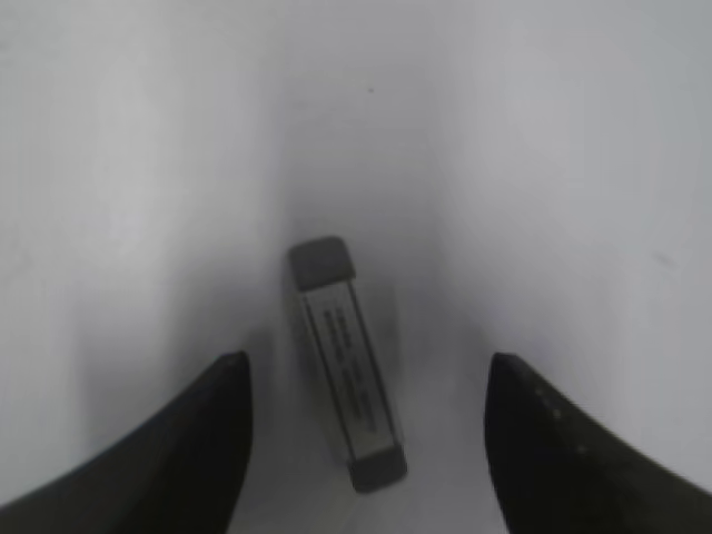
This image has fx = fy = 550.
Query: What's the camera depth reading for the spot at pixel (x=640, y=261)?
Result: Depth: 15.7 centimeters.
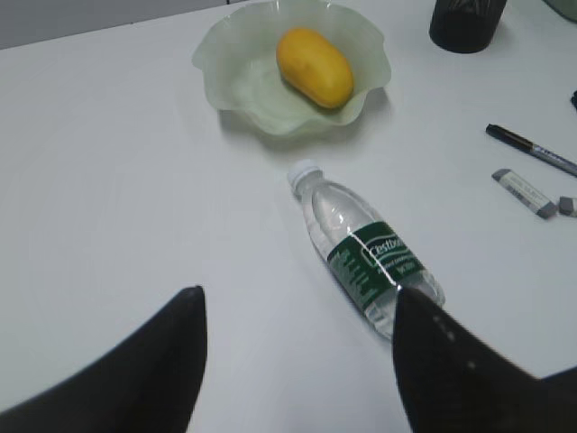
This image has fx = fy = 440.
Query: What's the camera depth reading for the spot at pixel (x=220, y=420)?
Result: Depth: 33.0 centimeters.
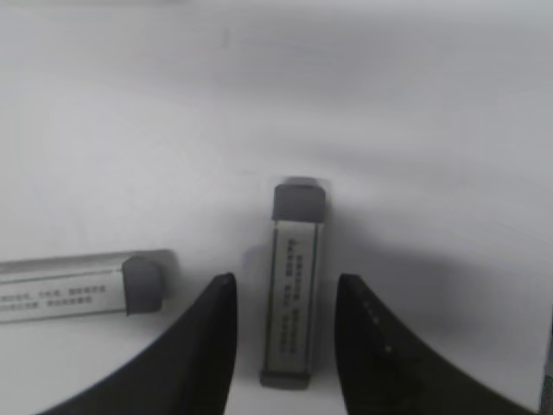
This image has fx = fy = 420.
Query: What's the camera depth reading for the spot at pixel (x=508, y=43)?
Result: Depth: 12.0 centimeters.
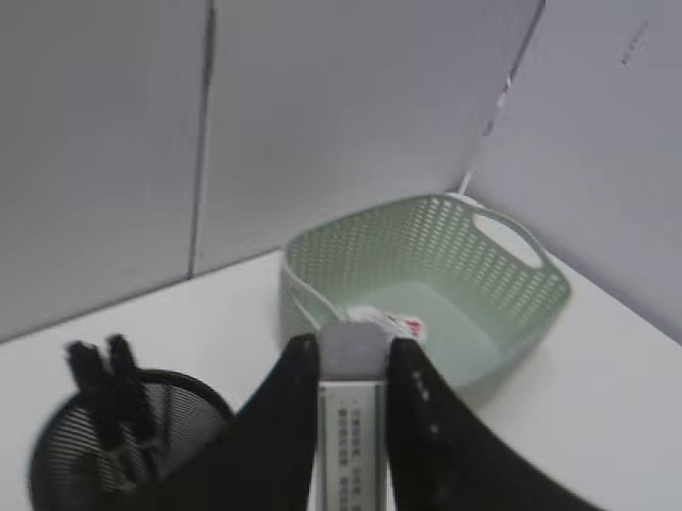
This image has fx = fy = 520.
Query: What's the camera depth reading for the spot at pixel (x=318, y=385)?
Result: Depth: 10.5 centimeters.
